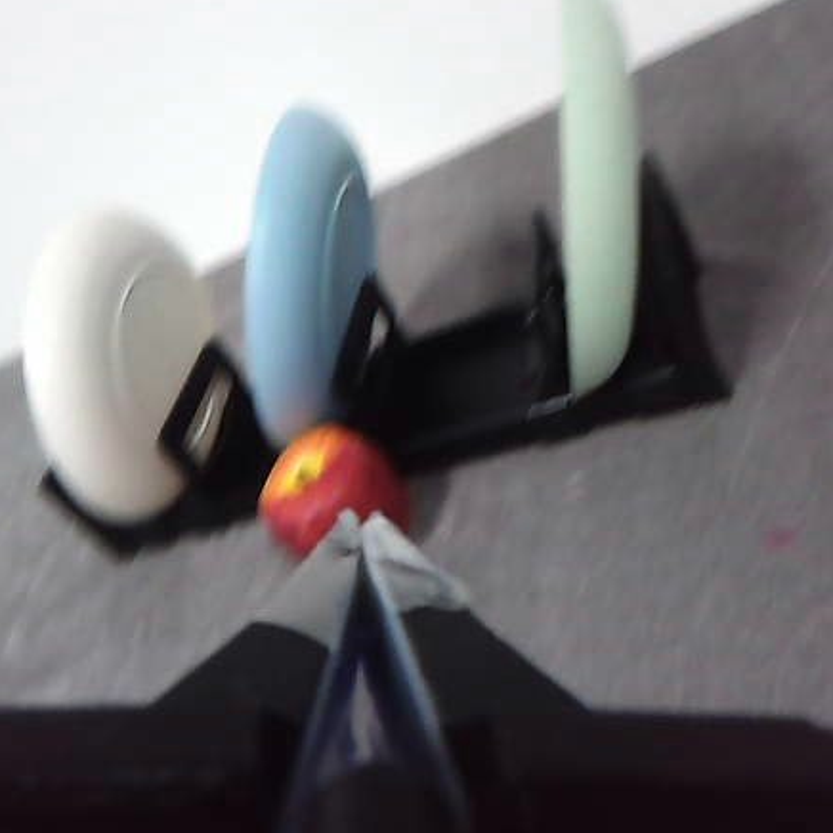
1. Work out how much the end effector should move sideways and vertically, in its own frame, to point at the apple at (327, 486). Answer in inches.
To center the apple at (327, 486) on the tool axis, the gripper moves 0.6 in left and 4.9 in down.
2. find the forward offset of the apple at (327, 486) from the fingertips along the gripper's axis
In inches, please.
Depth-wise, along the approach, the apple at (327, 486) lies in front of the fingers by 9.7 in.
